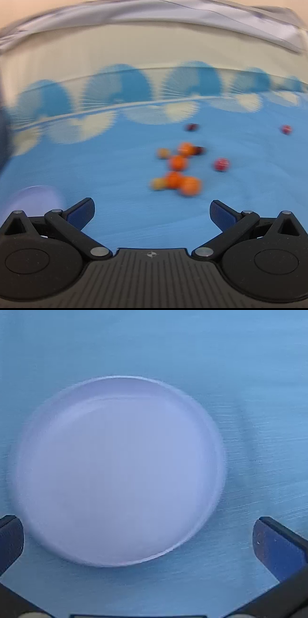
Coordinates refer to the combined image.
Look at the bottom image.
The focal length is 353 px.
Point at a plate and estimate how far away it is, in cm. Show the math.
Pixel: (120, 471)
Endpoints: (8, 472), (226, 472)
Size in pixels = 226 − 8 = 218 px
True size ≈ 21.1 cm
Depth = focal length × true size ÷ size in pixels = 353 × 21.1 ÷ 218 = 34.2 cm
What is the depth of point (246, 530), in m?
0.314
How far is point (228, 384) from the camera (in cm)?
40.5
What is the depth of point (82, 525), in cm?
32.2
